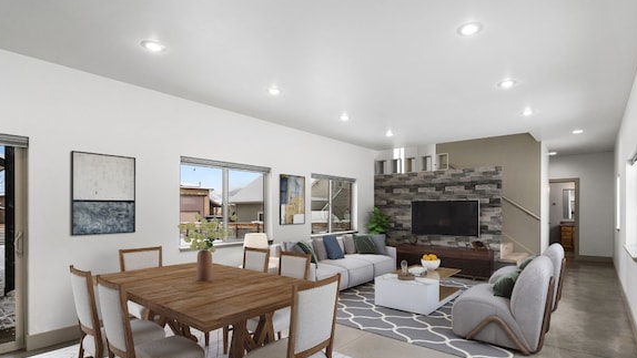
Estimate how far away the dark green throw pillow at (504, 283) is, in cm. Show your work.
Edge pixels: (516, 270), (504, 298)
Real size ≈ 29.6 cm
Size in the image = sqrt((516 - 504)^2 + (298 - 270)^2) = 30 px
Focal length ≈ 350 px
Distance from the camera = focal length * real size / size in the image = 350 * 29.6 / 30 = 345.3 cm
